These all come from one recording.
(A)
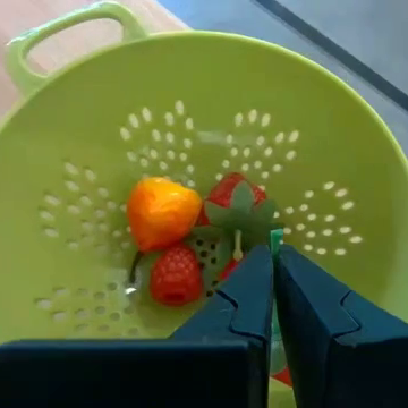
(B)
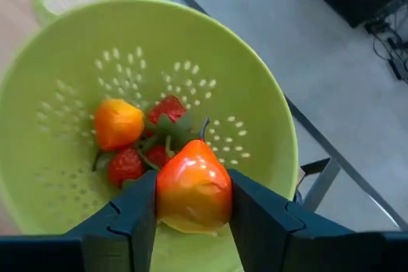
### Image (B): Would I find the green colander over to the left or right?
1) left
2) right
1

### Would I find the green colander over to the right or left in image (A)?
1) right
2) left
1

